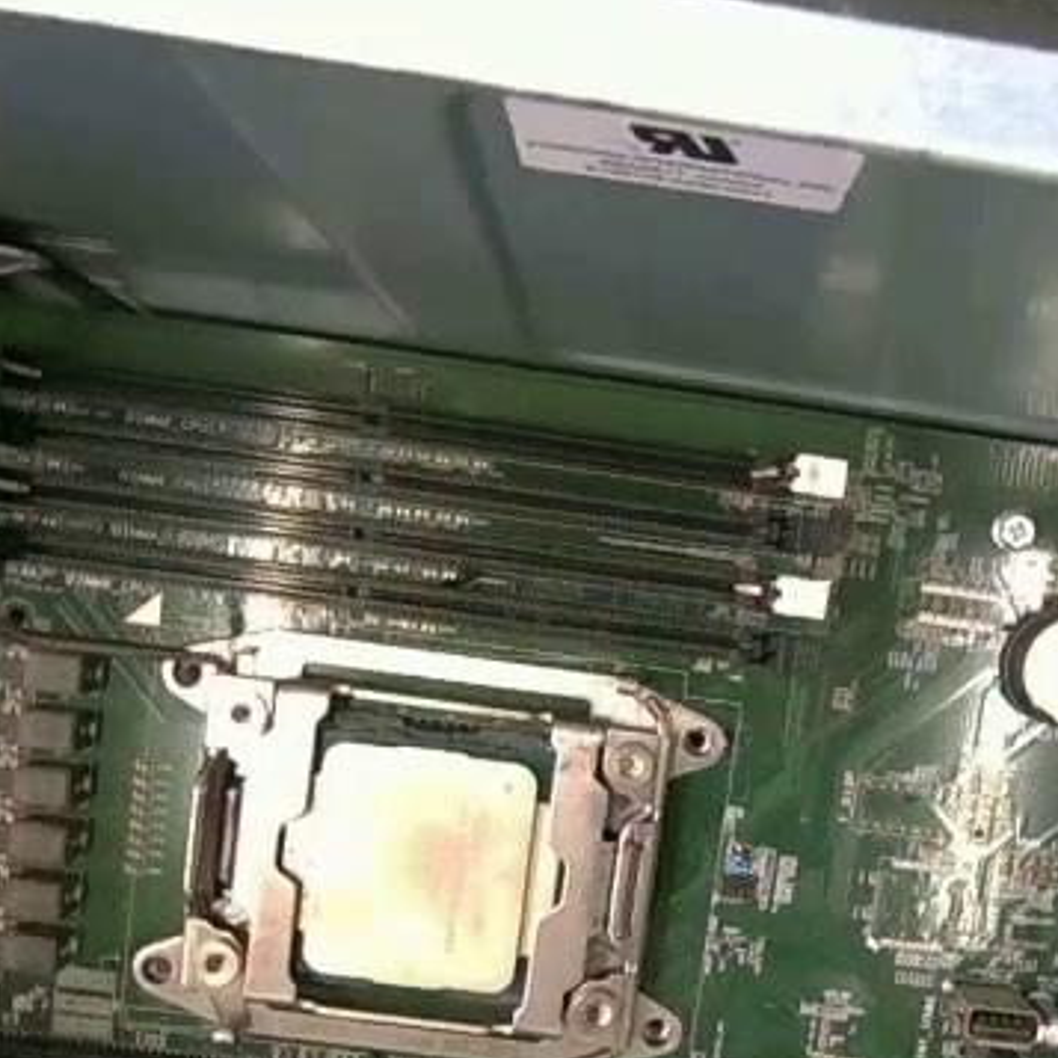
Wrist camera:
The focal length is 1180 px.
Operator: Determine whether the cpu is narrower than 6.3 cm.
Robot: Yes.
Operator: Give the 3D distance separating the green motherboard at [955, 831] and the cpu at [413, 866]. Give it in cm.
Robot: It comes to 10.2 cm.
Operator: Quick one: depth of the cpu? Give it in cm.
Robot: Depth: 21.3 cm.
